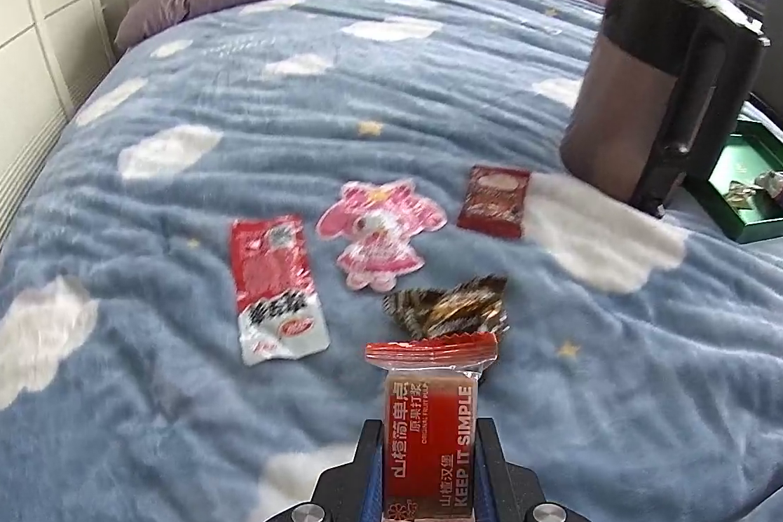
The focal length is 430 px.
> depth of the brown snack seen at 470,306
(Unit: cm) Roughly is fine. Use a full sentence.
The brown snack seen at 470,306 has a depth from the camera of 28 centimetres.
> Could you estimate how far the green tray seen at 755,151 is from the camera (cm)? Roughly is fine. Use a full sentence.
Seen from the camera, the green tray seen at 755,151 lies at a depth of 50 centimetres.
> Distance of the red snack packet seen at 493,198 from the lens (cm)? Roughly is fine. Use a full sentence.
The z-distance from the camera to the red snack packet seen at 493,198 is 37 centimetres.
> Edge to edge, how wide is the red snack packet seen at 493,198 (cm)? Roughly is fine. Use a full sentence.
A gripper closing on the red snack packet seen at 493,198 needs an opening of about 5 centimetres.
> How far is it from the brown snack seen at 470,306 over to the green tray seen at 755,151 (cm)? Roughly is fine. Use a full sentence.
A string stretched from the brown snack seen at 470,306 to the green tray seen at 755,151 would measure 60 centimetres.
